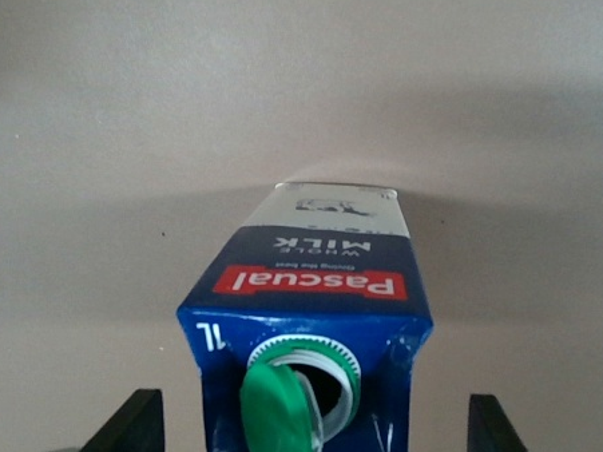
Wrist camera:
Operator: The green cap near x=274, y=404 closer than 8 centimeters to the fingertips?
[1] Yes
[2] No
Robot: 1
